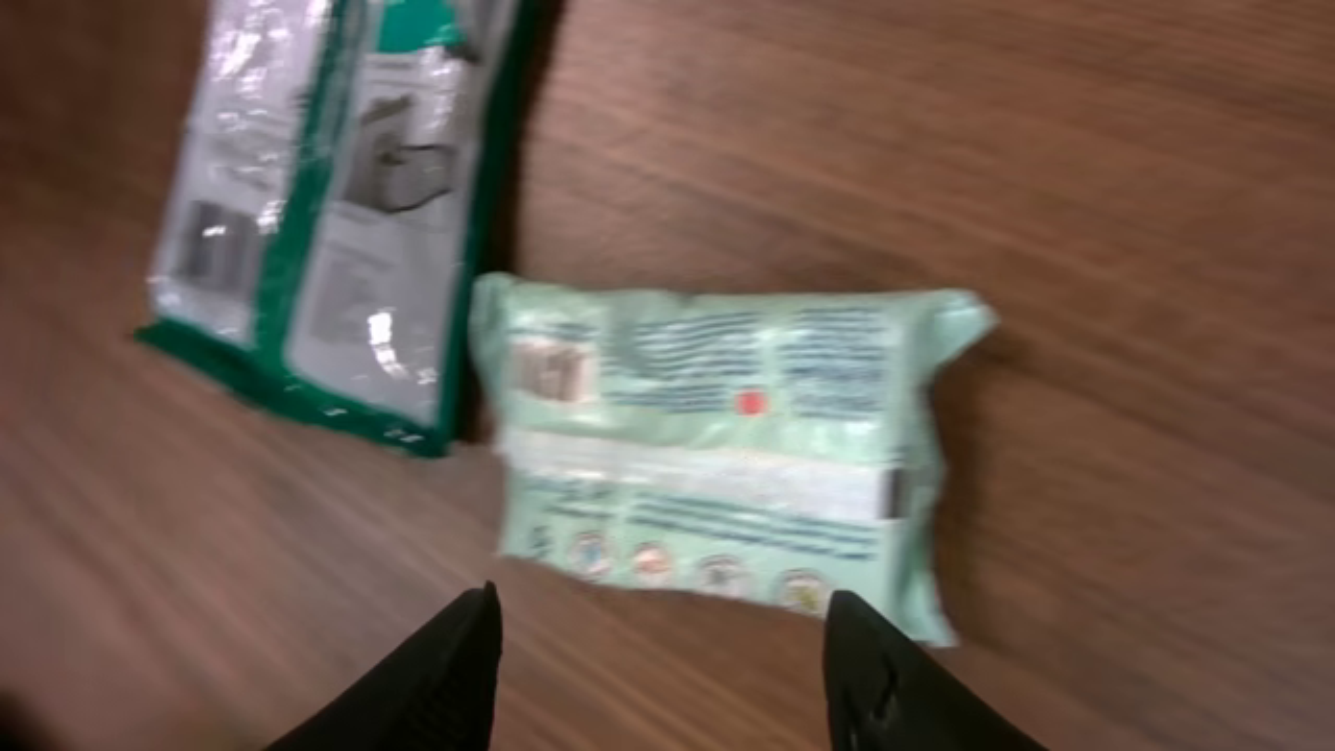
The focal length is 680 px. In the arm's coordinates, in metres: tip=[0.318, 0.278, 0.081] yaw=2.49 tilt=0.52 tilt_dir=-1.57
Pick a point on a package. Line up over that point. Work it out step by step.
Package: at (716, 439)
Where the gripper would land: (754, 517)
Gap right in the picture ≈ -0.010 m
Gap up in the picture ≈ 0.018 m
Picture right, in the arm's axes = (cos(yaw), sin(yaw)) = (cos(2.49), sin(2.49)) = (-0.795, 0.606)
Picture up, in the arm's axes = (-sin(yaw), cos(yaw)) = (-0.606, -0.795)
Move = gap right × picture right + gap up × picture up = -0.010 × (-0.795, 0.606) + 0.018 × (-0.606, -0.795) = (-0.003, -0.020) m
New position = tip + move = (0.318, 0.278) + (-0.003, -0.020) = (0.315, 0.258) m
Length of the move = √((-0.003)² + (-0.020)²) = 0.02022 m
Already lined up (within 0.02 m)? 0.02022 ≥ 0.02, so no
